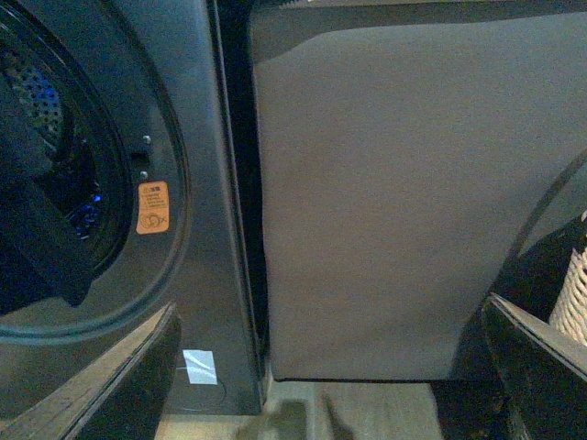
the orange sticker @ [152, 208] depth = 405mm.
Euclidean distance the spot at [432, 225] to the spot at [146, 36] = 341mm.
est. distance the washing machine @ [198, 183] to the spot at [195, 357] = 279mm.
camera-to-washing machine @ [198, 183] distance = 386mm.
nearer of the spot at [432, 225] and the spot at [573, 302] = The spot at [573, 302].
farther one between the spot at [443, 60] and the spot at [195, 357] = The spot at [195, 357].
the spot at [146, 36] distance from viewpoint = 308mm.
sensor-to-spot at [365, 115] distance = 353mm.
